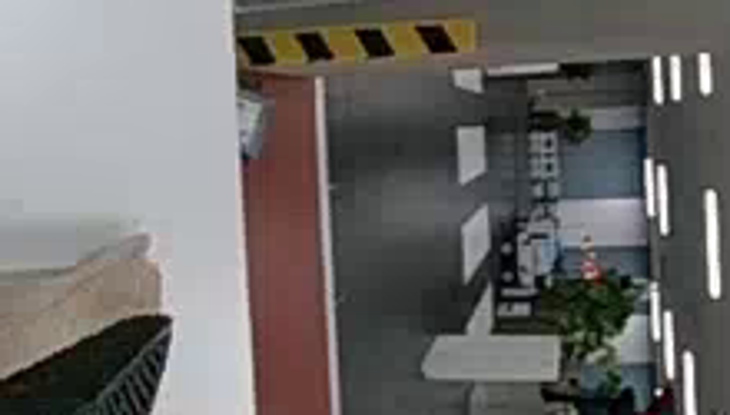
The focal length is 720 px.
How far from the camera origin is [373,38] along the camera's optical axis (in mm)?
2144

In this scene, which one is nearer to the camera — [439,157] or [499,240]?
[439,157]

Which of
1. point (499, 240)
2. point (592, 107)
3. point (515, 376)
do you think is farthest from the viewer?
point (592, 107)

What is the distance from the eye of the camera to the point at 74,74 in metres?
0.417

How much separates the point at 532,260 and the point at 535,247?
0.662 ft

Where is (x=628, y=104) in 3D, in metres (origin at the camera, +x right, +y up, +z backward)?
(4.618, 1.784, -12.008)

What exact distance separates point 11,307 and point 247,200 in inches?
84.43

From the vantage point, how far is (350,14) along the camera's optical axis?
2140 millimetres

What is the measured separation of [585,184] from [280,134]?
1046.4 centimetres

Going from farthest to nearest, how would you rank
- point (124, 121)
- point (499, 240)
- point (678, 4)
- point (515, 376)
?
1. point (499, 240)
2. point (515, 376)
3. point (678, 4)
4. point (124, 121)

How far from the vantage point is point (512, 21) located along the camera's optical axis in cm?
202.3

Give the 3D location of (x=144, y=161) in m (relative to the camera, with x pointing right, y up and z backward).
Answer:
(-0.138, 0.031, -0.479)

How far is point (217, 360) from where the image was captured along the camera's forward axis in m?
0.570

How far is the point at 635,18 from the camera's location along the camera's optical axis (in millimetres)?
1915

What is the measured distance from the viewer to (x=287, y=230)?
2812 mm

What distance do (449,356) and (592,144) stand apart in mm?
8188

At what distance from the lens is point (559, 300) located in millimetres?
9601

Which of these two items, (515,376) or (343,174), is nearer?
(343,174)

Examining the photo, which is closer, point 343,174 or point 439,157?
point 343,174

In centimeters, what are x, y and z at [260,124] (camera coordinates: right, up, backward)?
(-30.8, 25.5, -222.0)

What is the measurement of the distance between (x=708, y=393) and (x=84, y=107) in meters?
10.042

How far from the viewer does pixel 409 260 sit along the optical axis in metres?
4.702

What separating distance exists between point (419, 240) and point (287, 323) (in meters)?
2.340
